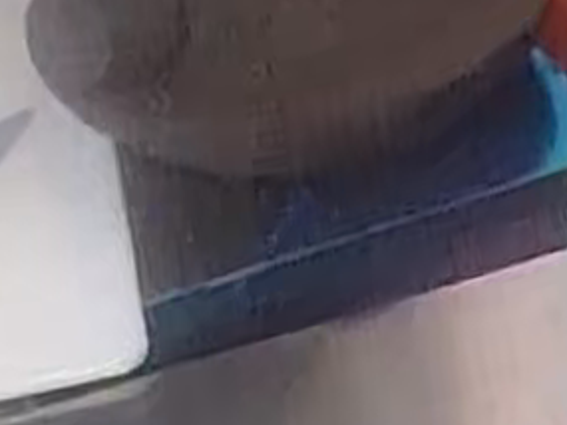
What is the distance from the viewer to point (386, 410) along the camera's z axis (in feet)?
2.719

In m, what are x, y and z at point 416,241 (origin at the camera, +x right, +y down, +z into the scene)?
(0.083, 0.018, 0.949)

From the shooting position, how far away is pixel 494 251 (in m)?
0.964

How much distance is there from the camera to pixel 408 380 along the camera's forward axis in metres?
0.832

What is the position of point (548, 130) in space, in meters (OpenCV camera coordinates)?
(0.167, -0.052, 0.955)

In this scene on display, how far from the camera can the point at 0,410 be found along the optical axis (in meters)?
0.853

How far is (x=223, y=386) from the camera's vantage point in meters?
0.849

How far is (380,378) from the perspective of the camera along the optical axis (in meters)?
0.837

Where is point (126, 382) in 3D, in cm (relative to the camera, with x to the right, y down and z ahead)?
(-8.6, 9.4, 85.8)

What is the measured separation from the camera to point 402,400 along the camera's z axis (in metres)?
0.828

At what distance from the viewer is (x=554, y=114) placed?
0.956 meters

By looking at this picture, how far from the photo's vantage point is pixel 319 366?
0.848 m
